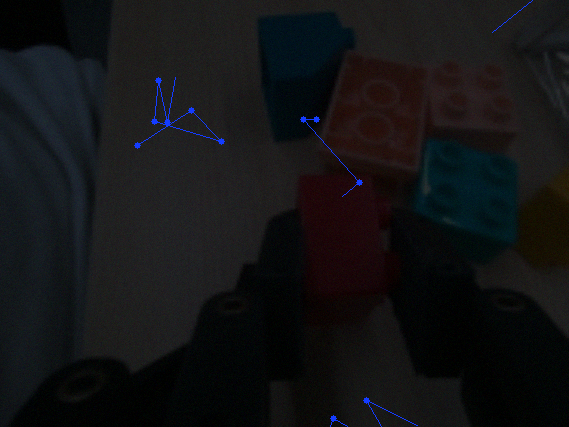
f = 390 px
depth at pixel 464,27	19 centimetres.
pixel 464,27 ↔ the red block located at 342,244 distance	17 centimetres.
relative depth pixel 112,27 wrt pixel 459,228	7 centimetres.
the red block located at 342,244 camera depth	8 centimetres.
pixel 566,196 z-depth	10 centimetres.
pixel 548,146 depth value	15 centimetres.
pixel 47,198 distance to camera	16 centimetres.
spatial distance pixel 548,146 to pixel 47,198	20 centimetres.
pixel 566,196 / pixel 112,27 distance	19 centimetres.
